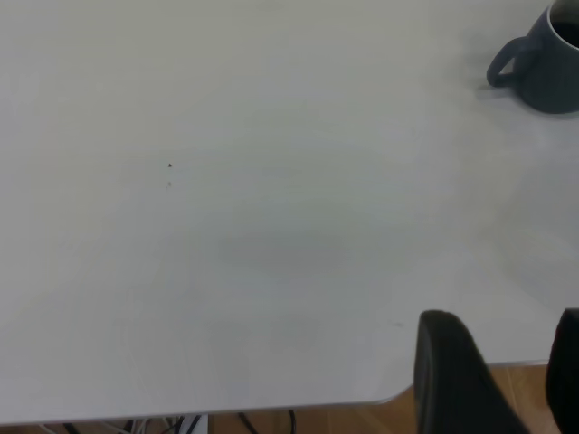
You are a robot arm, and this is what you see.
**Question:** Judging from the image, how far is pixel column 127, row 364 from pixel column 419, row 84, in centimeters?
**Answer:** About 40.0 cm.

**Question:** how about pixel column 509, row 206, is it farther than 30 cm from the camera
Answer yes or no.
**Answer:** yes

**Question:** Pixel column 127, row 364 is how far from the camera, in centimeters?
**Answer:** Roughly 46.4 cm.

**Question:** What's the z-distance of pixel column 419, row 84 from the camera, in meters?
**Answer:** It's 0.591 m away.

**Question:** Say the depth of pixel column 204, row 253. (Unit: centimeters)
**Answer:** Its depth is about 50.7 cm.

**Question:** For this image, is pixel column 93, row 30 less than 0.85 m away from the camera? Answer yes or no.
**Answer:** yes

